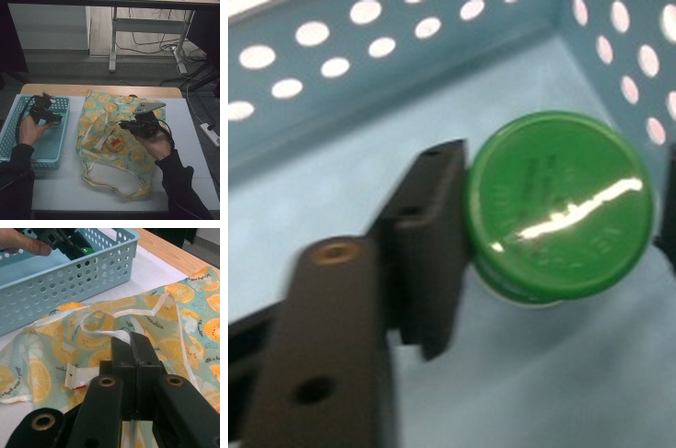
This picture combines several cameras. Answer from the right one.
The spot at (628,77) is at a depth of 128 mm.
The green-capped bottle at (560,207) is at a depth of 91 mm.
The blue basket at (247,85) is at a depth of 132 mm.
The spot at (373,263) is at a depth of 75 mm.
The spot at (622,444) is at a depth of 130 mm.
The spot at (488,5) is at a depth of 140 mm.
